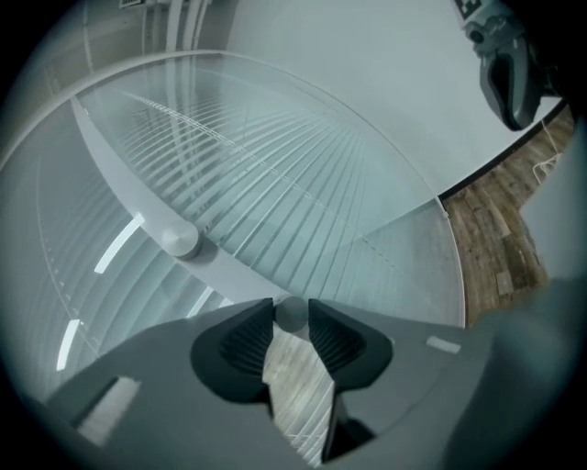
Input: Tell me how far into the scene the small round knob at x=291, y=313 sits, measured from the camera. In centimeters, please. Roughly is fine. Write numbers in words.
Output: ten centimetres
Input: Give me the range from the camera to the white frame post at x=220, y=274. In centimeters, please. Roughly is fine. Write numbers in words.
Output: ten centimetres
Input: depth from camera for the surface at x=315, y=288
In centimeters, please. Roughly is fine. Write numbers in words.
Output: seventeen centimetres
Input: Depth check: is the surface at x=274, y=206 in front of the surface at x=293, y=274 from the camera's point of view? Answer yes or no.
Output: no
